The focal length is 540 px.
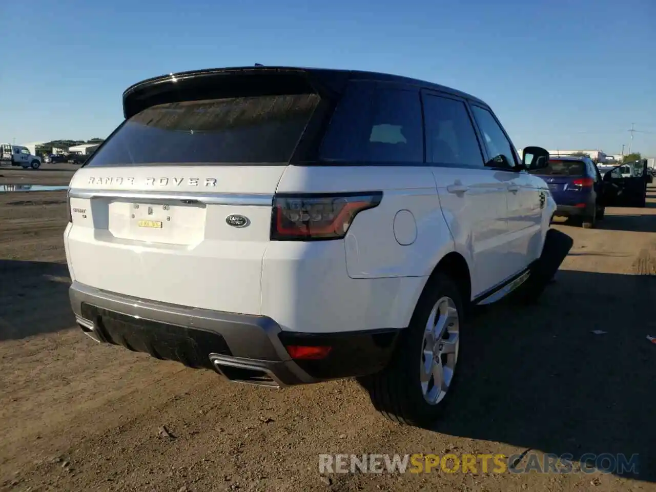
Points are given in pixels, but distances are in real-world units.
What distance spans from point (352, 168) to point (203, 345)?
109 centimetres

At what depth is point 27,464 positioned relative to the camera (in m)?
2.75

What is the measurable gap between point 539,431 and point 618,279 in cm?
498

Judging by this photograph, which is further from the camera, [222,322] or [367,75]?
[367,75]

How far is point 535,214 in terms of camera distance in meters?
5.31

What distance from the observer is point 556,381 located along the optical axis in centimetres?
387

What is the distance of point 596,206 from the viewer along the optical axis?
14.0 m

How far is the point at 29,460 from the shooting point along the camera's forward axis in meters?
2.79

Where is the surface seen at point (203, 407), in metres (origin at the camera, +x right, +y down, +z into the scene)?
(-0.78, 1.01, 3.41)

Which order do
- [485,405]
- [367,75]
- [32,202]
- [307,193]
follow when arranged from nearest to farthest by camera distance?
1. [307,193]
2. [367,75]
3. [485,405]
4. [32,202]

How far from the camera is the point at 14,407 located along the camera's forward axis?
131 inches

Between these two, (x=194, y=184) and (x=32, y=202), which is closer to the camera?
(x=194, y=184)

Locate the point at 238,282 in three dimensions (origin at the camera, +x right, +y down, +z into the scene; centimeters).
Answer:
(-41, 16, 245)

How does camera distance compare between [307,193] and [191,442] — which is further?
[191,442]

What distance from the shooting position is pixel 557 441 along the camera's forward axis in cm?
305

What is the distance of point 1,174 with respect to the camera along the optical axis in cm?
3491

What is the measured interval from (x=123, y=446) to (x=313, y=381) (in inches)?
46.4

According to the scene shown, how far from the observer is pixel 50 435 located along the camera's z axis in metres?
3.03

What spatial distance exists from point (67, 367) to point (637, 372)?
4187 millimetres

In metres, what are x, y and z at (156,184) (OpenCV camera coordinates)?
(-0.86, -0.31, 2.72)

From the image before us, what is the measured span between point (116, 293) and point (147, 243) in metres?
0.37

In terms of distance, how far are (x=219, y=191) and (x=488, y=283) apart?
7.76ft

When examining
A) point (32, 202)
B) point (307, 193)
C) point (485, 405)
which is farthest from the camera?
point (32, 202)
